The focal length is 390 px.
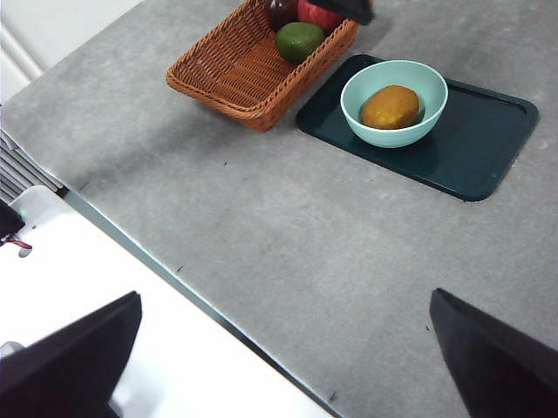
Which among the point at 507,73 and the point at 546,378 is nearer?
the point at 546,378

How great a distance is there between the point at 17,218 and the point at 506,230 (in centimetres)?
59.7

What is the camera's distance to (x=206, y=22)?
73.4cm

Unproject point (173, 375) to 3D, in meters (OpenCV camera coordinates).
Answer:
(-0.111, 0.166, 0.390)

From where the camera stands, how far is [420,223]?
0.424 metres

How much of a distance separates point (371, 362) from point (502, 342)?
0.965ft

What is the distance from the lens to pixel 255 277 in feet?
1.409

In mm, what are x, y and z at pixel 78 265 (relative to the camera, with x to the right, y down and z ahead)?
(-255, 71, 486)

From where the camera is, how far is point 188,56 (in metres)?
0.574

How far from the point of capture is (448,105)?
50.2cm

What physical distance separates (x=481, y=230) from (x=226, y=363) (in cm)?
29.1

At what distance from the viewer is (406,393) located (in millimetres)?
340

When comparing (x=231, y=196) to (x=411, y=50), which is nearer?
(x=231, y=196)

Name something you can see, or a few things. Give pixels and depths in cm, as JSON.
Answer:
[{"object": "dark flat tray", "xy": [475, 148], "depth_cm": 45.9}, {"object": "orange-brown fruit", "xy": [390, 106], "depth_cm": 45.8}, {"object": "wicker basket", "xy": [240, 75], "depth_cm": 61.2}, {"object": "grey desk", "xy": [288, 226], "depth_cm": 45.6}, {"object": "green fruit", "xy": [299, 39], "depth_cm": 55.2}]

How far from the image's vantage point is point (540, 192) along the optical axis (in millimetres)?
415

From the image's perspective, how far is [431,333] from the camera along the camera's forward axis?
14.27 inches

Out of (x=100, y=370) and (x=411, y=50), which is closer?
(x=100, y=370)
